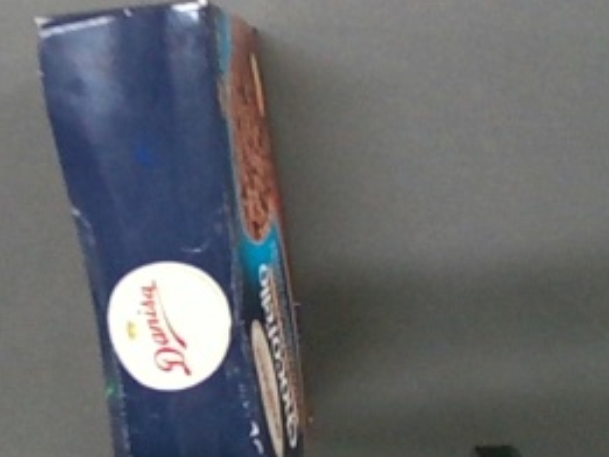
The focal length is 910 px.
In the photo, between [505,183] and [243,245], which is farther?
[505,183]

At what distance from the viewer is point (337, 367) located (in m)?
0.354

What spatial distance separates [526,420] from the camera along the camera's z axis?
0.357 metres

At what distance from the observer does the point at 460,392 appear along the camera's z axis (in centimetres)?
35.5

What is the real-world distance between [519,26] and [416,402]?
147mm

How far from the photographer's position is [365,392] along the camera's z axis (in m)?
0.356

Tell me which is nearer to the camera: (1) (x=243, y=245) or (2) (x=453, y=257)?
(1) (x=243, y=245)

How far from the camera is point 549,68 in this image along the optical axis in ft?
1.081

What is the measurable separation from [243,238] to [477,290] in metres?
0.151

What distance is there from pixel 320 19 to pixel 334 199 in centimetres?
6.7

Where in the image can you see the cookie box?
(190, 311)

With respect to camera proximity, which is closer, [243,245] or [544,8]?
[243,245]

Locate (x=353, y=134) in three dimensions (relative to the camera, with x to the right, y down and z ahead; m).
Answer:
(0.018, -0.035, 0.334)

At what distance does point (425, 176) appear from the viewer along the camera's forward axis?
0.338 meters

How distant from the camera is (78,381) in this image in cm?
35.9

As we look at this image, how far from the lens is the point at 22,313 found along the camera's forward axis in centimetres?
35.3

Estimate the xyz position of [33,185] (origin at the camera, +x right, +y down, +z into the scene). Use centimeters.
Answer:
(-10.4, -1.7, 34.2)

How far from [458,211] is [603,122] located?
0.202 feet
